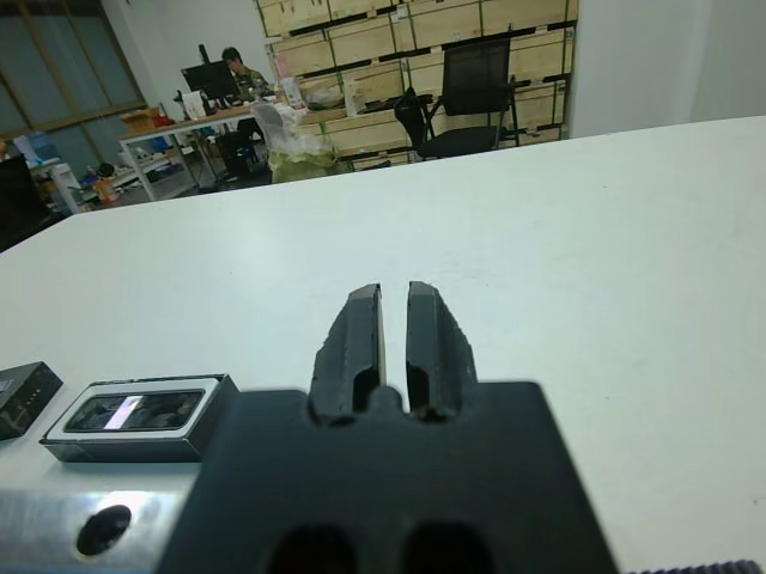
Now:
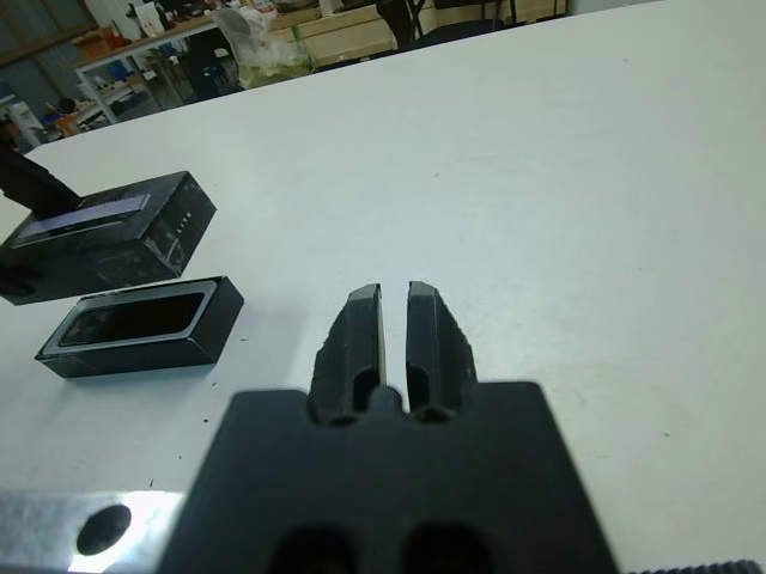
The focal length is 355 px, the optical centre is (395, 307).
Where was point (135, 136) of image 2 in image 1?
[166, 218]
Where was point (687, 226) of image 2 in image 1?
[652, 357]
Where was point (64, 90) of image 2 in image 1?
[105, 156]
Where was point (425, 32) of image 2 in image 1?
[436, 134]
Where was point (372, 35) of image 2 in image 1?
[390, 133]
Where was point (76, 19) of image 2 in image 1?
[127, 98]
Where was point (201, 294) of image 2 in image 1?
[202, 391]
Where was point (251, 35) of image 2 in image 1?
[283, 127]
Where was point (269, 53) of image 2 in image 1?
[298, 143]
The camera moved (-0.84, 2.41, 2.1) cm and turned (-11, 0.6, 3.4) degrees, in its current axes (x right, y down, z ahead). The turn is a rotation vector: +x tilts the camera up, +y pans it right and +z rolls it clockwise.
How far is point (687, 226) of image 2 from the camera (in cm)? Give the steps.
Same point in image 1: (652, 357)
Lens distortion: small
With the camera's turn undone = (652, 357) rotated by (11, -0.6, -3.4) degrees = (646, 273)
Disparity in y = 273 - 226 = 47 px
Pixels from centre = 273 - 307 = -34 px
Depth = (focal length * move down - pixels from centre * move ahead) / disparity = (355 * 2.41 - (-34) * 2.1) / 47 = (855.55 - (-71.4)) / 47 = 926.95 / 47 = 19.7 cm
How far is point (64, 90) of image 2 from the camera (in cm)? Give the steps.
Same point in image 1: (105, 156)
Lens distortion: too large to triangulate
Estimated depth ~ 355.3 cm
